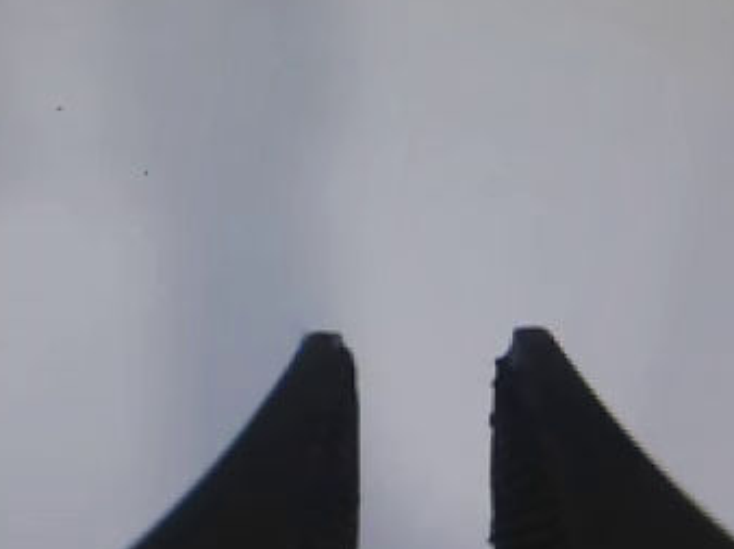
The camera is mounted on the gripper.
What's the camera depth reading for pixel column 142, row 428, in centimetres? Number only.
=> 35.5
What's the camera depth reading for pixel column 22, row 152, in centimetres? Number only.
=> 34.1
What's the camera depth reading for pixel column 454, row 484, in centimetres? Number only.
=> 35.6
What's the camera depth reading for pixel column 83, row 126, in centimetres? Number only.
=> 33.9
What's the camera depth reading for pixel column 226, row 150, in centimetres? Number only.
=> 33.9
